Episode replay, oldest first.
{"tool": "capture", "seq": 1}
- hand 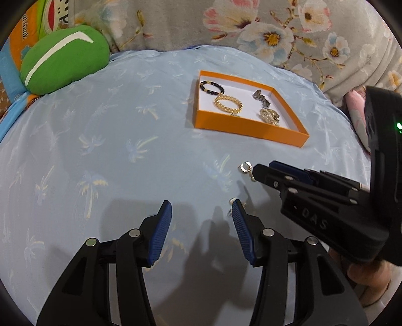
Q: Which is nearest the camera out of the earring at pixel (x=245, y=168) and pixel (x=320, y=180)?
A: pixel (x=320, y=180)
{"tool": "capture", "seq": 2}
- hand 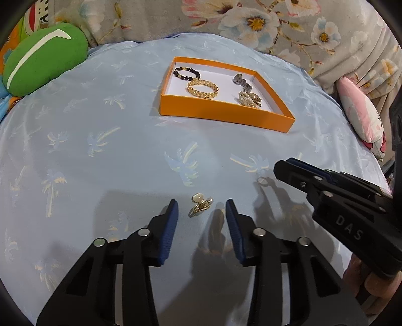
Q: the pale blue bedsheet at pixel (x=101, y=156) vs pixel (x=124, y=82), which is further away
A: pixel (x=124, y=82)
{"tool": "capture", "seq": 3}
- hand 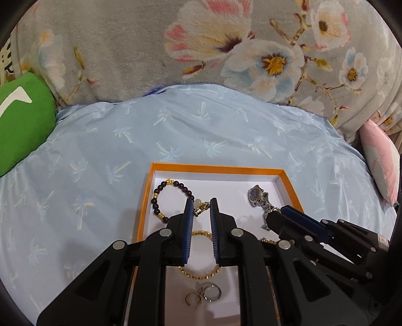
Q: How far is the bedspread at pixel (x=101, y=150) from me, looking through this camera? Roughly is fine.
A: ~0.23 m
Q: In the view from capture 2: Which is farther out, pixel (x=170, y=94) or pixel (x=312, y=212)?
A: pixel (x=170, y=94)
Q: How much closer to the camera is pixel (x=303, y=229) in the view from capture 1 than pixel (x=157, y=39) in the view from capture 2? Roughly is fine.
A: 0.24 m
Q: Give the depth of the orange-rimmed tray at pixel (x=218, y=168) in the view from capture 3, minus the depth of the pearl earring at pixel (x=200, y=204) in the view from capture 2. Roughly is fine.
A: 0.08 m
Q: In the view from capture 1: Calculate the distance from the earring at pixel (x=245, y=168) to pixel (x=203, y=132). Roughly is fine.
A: ~0.08 m
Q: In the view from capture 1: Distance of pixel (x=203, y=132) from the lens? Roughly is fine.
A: ~0.23 m
